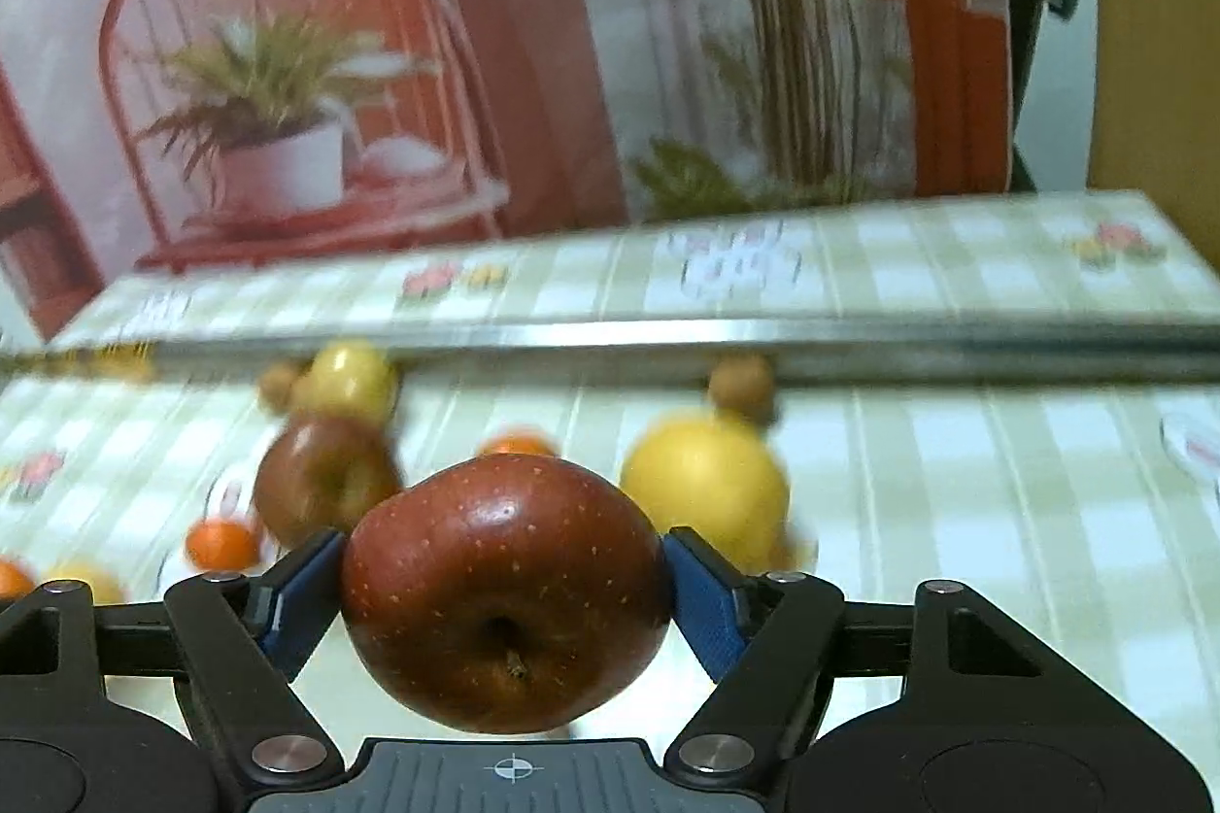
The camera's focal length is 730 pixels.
Input: Shove the large yellow fruit seen at (708,474) toward the red apple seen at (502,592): does it go right or left in this picture?
Output: left
Input: If the red apple slides right in the image, does the sideways gap between it and the large yellow fruit seen at (708,474) get smaller?
Output: yes
Input: If a depth cutoff kept only the closer of the large yellow fruit seen at (708,474) and the red apple, would the large yellow fruit seen at (708,474) be cut out?
Output: yes
